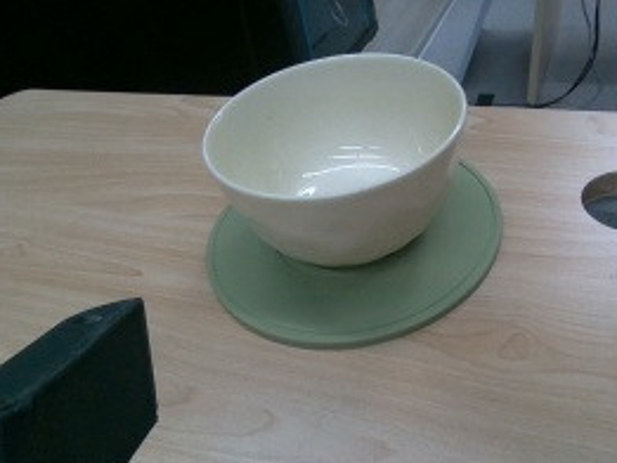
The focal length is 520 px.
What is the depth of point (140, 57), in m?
1.291
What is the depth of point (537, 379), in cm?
20.6
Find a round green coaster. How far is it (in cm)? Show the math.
Position in the image: (310, 305)
Endpoints: (215, 292), (500, 237)
Span in the image = sqrt((500 - 215)**2 + (292 - 237)**2) = 290 px
True span ~ 14.7 cm
Depth = focal length * true span / span in the image = 520 * 14.7 / 290 = 26.4 cm
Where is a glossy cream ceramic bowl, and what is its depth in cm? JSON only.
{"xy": [332, 140], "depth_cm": 29.6}
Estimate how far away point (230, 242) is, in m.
0.286
